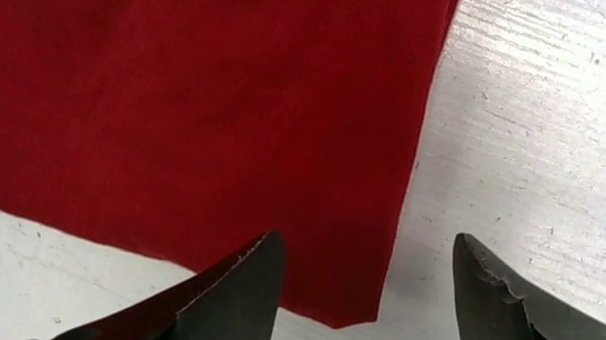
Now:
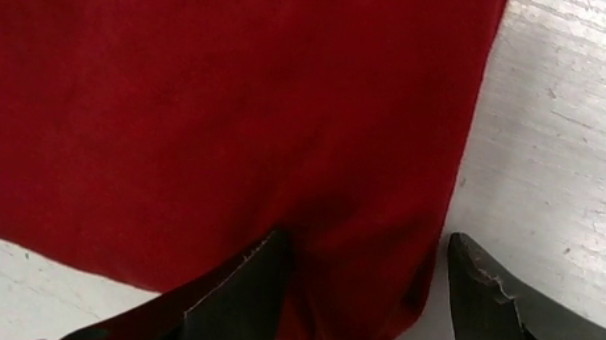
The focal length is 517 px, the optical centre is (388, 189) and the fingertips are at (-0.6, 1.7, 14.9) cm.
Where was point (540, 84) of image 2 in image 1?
[476, 89]
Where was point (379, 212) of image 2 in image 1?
[352, 195]
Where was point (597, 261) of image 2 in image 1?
[521, 227]
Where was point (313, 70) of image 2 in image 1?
[301, 75]
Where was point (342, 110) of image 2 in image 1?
[323, 108]
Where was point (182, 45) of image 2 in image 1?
[194, 55]
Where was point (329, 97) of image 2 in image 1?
[313, 97]
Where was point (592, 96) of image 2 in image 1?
[514, 98]
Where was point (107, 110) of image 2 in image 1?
[131, 104]
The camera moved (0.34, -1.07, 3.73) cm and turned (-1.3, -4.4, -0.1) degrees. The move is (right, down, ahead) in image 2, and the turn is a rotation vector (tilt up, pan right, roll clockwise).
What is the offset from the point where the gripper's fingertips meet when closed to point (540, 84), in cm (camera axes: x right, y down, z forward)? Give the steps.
In image 1: (476, 89)
Lens distortion: small
Without the rotation = (476, 89) rotated by (1.3, 4.4, 0.1) degrees = (518, 75)
Disparity in x = 518 − 540 = -22 px
Pixels from centre = 518 − 388 = 130 px
Depth = (focal length × move right − pixels from centre × move ahead) / disparity = (517 × 0.34 − 130 × 3.73) / (-22) = (175.78 − 484.9) / (-22) = -309.12 / (-22) = 14.1 cm
Right of the camera = (x − centre x) × depth / focal length = (540 − 388) × 14.1 / 517 = 4.1 cm
Down from the camera = (y − centre y) × depth / focal length = (84 − 189) × 14.1 / 517 = -2.9 cm
Offset = (right, down, depth) − fingertips = (4.1, -2.9, 14.1) − (-0.6, 1.7, 14.9) = (4.7, -4.6, -0.8) cm
Between the fingers? no
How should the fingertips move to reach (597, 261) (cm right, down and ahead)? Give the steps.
In image 1: (521, 227)
Lens distortion: small
Without the rotation = (521, 227) rotated by (1.3, 4.4, 0.1) degrees = (564, 216)
Disparity in y = 216 − 261 = -45 px
Pixels from centre = 216 − 189 = 27 px
Depth = (focal length × move down − pixels from centre × move ahead) / disparity = (517 × (-1.07) − 27 × 3.73) / (-45) = (-553.19 − 100.71) / (-45) = -653.9 / (-45) = 14.5 cm
Right of the camera = (x − centre x) × depth / focal length = (597 − 388) × 14.5 / 517 = 5.9 cm
Down from the camera = (y − centre y) × depth / focal length = (261 − 189) × 14.5 / 517 = 2.0 cm
Offset = (right, down, depth) − fingertips = (5.9, 2.0, 14.5) − (-0.6, 1.7, 14.9) = (6.5, 0.3, -0.4) cm
Between the fingers? no
